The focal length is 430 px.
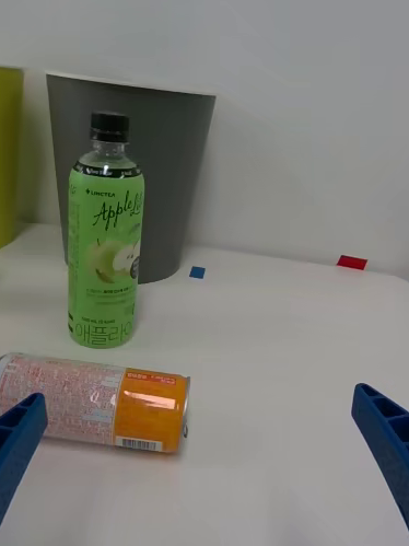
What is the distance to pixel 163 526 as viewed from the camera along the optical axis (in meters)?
0.249

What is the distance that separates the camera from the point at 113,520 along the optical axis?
0.249m

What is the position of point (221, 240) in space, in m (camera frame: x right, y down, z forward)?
(0.027, -0.052, 0.683)

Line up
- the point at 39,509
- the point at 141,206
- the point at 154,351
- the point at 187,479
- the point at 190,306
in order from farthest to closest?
the point at 190,306 → the point at 154,351 → the point at 141,206 → the point at 187,479 → the point at 39,509

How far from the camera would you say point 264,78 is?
57.6 centimetres

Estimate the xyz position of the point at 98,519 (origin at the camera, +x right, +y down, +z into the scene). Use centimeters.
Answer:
(-6.2, 14.4, 24.7)

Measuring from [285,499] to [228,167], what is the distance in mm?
466

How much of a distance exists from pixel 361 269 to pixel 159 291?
349 mm

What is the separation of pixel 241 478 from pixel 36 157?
54.2 cm

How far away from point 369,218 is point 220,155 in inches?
9.63

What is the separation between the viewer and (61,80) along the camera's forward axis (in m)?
0.437

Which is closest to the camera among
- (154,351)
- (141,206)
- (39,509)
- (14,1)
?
(39,509)

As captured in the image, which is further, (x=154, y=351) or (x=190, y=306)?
(x=190, y=306)

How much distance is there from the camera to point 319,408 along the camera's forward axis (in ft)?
1.200

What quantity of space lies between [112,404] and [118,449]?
0.044m

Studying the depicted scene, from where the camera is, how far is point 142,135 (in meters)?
0.445

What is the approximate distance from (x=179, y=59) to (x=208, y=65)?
0.126ft

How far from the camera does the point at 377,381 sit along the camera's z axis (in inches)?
16.34

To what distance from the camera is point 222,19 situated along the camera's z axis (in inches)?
21.54

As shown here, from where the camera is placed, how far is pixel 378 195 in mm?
637

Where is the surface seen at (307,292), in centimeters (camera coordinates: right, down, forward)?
(13.9, 2.6, 58.0)

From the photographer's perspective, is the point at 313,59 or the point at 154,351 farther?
the point at 313,59
